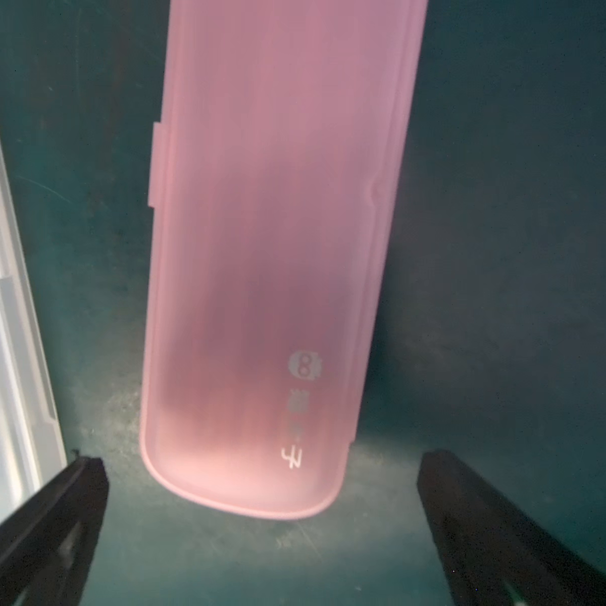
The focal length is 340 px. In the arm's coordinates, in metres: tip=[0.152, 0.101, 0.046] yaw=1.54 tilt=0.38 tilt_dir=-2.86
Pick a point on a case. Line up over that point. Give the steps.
Case: at (279, 133)
Going straight down, the gripper lands at: (279, 432)
Offset right in the picture ≈ -0.001 m
Offset up in the picture ≈ 0.100 m
Picture right, in the arm's axes = (cos(yaw), sin(yaw)) = (cos(1.54), sin(1.54)) = (0.031, 1.000)
Picture up, in the arm's axes = (-sin(yaw), cos(yaw)) = (-1.000, 0.031)
Move = offset right × picture right + offset up × picture up = -0.001 × (0.031, 1.000) + 0.100 × (-1.000, 0.031) = (-0.100, 0.002) m
Goal = tip + move = (0.152, 0.101) + (-0.100, 0.002) = (0.052, 0.103) m
Length of the move = √((-0.100)² + 0.002²) = 0.100 m
Lined up before the move (within 0.02 m)? 0.100 ≥ 0.02, so no
